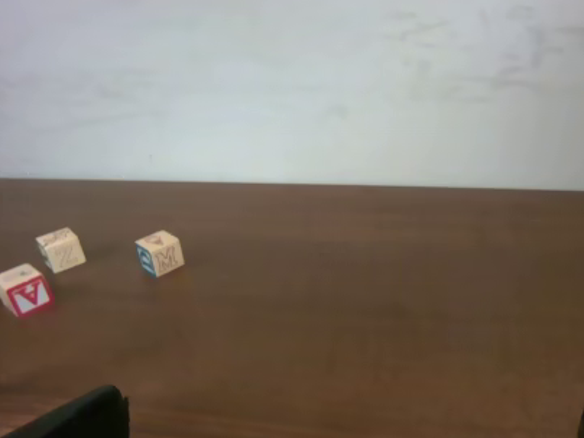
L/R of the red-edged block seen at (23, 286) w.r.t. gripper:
left
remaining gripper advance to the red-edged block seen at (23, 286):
267 millimeters
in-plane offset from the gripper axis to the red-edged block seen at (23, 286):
left by 279 millimeters, then down by 128 millimeters
